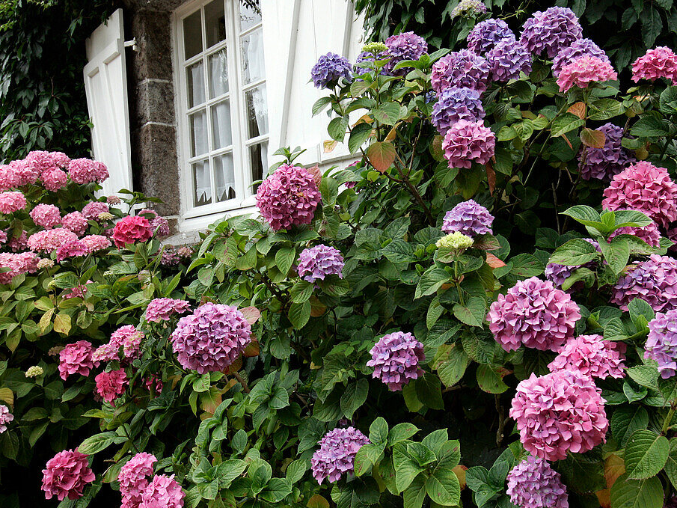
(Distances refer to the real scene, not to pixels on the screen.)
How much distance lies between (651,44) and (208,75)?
3.12 metres

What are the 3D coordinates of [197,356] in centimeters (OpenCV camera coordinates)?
(-37, 27, 148)

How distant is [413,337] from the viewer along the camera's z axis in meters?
1.31

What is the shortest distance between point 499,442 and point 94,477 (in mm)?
1484

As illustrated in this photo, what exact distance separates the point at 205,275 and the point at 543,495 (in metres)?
1.16

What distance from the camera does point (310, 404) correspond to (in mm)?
1742

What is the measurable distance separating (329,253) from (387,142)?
0.40 metres

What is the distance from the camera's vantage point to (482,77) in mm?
1569

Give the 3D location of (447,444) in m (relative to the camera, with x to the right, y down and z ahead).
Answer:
(0.23, 0.41, 1.17)

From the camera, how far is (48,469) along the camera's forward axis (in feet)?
6.51

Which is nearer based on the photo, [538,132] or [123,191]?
[538,132]

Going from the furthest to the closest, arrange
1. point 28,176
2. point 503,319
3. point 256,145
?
point 256,145, point 28,176, point 503,319

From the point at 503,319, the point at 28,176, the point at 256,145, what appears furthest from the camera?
the point at 256,145

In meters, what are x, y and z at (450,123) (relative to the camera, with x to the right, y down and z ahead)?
(0.31, -0.36, 1.50)

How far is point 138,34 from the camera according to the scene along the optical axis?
13.8ft

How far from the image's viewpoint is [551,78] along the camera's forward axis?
161cm

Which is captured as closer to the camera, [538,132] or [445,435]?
[445,435]

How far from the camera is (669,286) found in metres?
1.16

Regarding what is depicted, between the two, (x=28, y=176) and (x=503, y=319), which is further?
(x=28, y=176)

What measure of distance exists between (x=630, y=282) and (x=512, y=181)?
65cm

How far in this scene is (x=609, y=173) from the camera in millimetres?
1610

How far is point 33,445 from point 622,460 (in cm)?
217

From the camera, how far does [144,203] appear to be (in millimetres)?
4122
